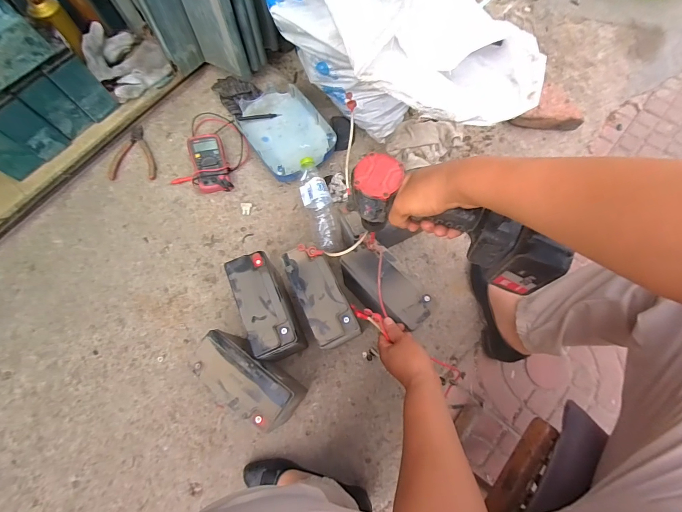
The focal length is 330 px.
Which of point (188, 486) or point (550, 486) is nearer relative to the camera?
point (550, 486)

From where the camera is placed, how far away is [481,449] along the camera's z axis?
66.3 centimetres

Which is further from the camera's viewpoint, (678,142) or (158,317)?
(678,142)

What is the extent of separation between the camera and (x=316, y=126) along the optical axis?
84.4cm

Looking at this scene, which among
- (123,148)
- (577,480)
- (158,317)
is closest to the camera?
(577,480)

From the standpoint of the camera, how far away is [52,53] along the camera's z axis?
2.299ft

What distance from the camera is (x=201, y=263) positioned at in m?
0.764

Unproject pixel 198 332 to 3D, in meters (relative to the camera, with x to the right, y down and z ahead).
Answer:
(-0.313, 0.167, 0.730)

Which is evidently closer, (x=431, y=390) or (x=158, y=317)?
(x=431, y=390)

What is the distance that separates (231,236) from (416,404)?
56.5cm

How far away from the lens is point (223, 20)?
0.719 metres

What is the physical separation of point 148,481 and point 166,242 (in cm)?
48.3

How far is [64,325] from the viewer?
2.322ft

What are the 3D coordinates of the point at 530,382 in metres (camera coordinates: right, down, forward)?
(0.397, 0.264, 0.700)

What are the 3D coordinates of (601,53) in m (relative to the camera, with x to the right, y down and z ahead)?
(0.713, -0.555, 0.914)

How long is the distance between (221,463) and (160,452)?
122 millimetres

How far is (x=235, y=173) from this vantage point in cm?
81.9

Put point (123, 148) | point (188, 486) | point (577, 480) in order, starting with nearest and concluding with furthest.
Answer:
point (577, 480), point (188, 486), point (123, 148)

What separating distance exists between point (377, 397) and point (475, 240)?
0.432 meters

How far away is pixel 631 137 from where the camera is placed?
2.861 feet

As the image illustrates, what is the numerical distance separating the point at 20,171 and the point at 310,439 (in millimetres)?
915

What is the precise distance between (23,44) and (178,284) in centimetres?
55.9

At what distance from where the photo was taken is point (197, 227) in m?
0.782
